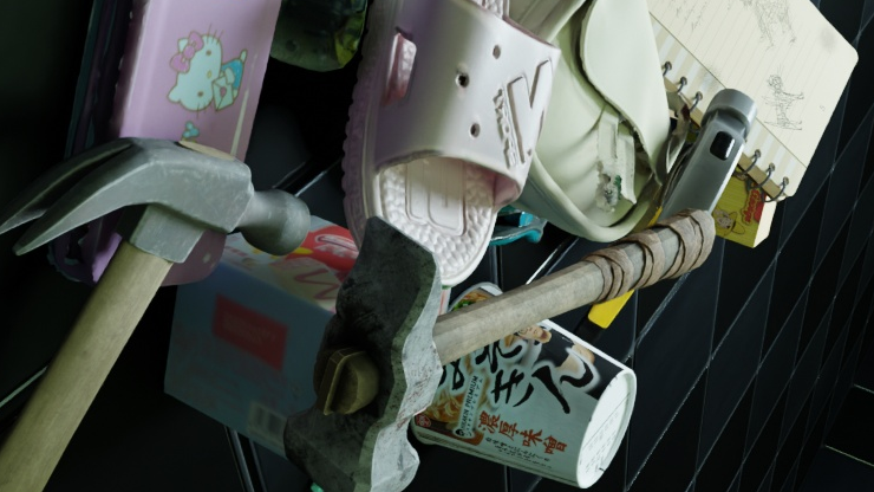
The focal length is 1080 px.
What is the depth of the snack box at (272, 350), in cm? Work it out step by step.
Edge pixels: (318, 218), (251, 441)
Real size ~ 11.1 cm
Size in the image = sqrt((318 - 251)**2 + (441 - 218)**2) = 233 px
Depth = focal length * real size / size in the image = 1080 * 11.1 / 233 = 51.5 cm
